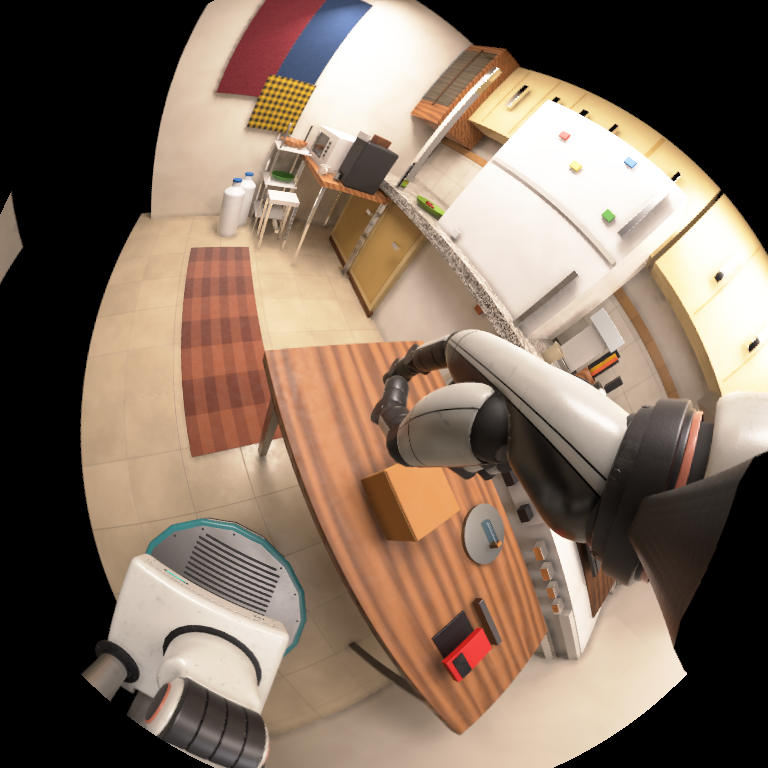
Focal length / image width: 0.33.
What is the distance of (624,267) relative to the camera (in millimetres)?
712

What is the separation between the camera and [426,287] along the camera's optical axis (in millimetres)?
1505

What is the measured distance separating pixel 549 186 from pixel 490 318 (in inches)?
30.65

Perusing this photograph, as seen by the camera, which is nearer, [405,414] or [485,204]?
[405,414]

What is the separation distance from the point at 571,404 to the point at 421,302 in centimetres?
159.2

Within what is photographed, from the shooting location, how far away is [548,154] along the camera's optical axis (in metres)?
0.688

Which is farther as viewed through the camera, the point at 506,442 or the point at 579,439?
the point at 506,442

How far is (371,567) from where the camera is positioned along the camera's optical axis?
0.393m

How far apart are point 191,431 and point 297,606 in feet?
2.898

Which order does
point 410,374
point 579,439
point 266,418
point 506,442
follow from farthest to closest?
point 266,418 > point 410,374 > point 506,442 > point 579,439

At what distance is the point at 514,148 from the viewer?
31.73 inches

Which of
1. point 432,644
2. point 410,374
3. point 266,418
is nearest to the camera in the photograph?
point 410,374

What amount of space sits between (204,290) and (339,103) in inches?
75.09

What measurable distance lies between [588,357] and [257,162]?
285.6cm

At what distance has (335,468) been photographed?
465mm

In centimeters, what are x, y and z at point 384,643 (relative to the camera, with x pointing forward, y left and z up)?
(30.8, -0.1, -50.8)

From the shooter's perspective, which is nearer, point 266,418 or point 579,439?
point 579,439

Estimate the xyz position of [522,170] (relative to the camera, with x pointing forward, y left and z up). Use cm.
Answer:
(83.2, -71.4, 110.1)

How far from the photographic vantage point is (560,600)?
506 mm

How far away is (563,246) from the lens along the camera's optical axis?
82.0 centimetres

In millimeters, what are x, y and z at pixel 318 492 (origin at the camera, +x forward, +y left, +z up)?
(424, 120, -199)

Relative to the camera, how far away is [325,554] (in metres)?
0.991

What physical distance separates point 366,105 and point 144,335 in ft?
8.081
